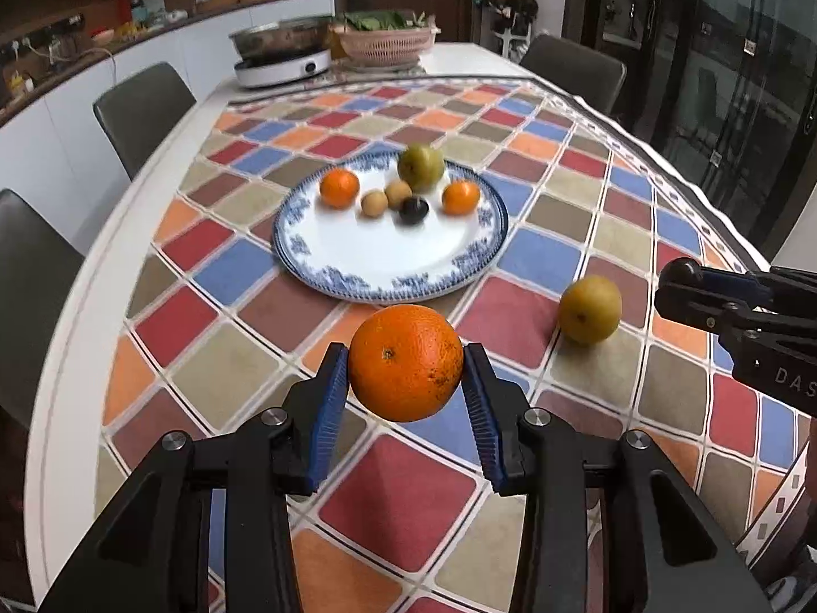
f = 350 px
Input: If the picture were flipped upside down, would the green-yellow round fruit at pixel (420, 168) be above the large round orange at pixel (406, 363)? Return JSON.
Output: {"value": "no"}
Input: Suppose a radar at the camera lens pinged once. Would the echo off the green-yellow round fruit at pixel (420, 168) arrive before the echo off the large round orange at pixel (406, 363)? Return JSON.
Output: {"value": "no"}
